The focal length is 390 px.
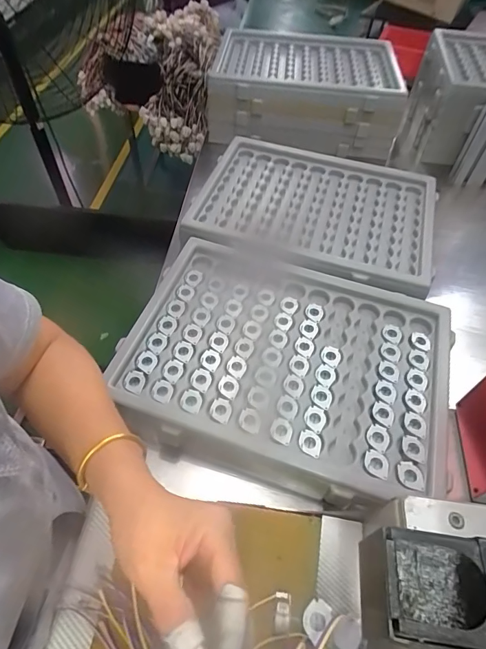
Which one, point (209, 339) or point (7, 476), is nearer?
point (7, 476)

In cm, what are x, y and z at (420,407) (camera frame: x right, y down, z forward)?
(21.2, 9.9, 46.8)

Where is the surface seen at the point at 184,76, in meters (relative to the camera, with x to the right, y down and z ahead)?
(-0.213, -0.898, 1.419)

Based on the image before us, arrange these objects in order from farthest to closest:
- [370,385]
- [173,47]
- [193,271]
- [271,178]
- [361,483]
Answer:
[173,47]
[271,178]
[193,271]
[370,385]
[361,483]

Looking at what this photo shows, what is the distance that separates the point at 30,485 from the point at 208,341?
11.16 inches

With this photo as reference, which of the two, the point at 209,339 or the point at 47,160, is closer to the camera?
the point at 209,339

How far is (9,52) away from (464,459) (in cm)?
133.7

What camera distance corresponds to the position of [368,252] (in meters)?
0.629

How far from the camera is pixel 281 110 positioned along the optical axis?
0.808m

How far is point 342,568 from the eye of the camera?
357 millimetres

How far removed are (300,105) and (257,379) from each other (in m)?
0.622

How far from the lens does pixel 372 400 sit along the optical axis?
47.1 cm

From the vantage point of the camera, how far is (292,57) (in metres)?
0.886

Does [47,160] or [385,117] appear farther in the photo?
[47,160]

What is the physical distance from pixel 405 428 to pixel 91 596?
0.358 m

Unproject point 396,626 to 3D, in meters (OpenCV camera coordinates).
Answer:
(0.079, 0.156, 0.202)

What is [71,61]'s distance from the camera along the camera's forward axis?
1.580m

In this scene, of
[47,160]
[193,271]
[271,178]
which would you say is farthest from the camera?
[47,160]

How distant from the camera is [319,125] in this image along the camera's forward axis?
2.675 ft

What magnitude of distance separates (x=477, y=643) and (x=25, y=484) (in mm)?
264

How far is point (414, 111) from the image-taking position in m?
1.053

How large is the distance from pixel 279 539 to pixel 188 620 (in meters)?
0.188

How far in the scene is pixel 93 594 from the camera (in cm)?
34.6
